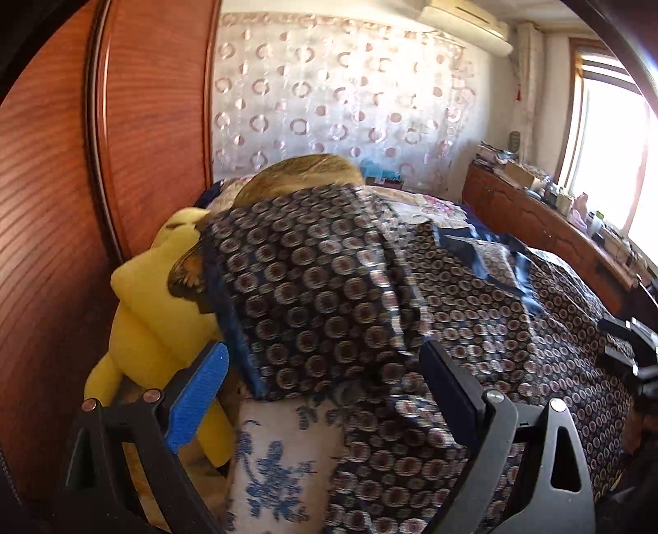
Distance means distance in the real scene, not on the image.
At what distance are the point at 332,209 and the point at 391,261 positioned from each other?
0.238 ft

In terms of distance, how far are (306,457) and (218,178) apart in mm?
2208

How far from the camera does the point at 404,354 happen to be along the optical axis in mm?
163

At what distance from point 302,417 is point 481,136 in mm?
2541

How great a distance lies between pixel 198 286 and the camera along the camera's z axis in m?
0.175

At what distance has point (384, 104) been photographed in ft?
5.344

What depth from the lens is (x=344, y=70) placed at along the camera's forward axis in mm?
1458

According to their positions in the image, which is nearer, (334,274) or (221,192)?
(334,274)

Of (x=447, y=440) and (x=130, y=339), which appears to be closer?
(x=447, y=440)

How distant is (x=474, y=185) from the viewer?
188.3cm

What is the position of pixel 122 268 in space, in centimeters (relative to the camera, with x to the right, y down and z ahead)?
(-29.5, -1.0, 28.9)

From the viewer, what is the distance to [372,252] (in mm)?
200

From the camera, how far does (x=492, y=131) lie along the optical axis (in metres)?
1.681

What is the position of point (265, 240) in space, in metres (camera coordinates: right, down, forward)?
(-0.046, -0.029, 0.199)

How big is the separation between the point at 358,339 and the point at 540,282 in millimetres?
371

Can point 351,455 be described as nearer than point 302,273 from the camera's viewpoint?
Yes

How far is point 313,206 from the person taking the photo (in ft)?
0.781

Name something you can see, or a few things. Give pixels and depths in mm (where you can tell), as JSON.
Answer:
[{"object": "wooden wardrobe", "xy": [103, 144]}, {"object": "floral bedsheet", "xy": [280, 460], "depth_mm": 129}, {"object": "yellow plush pillow", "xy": [161, 321], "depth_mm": 271}]
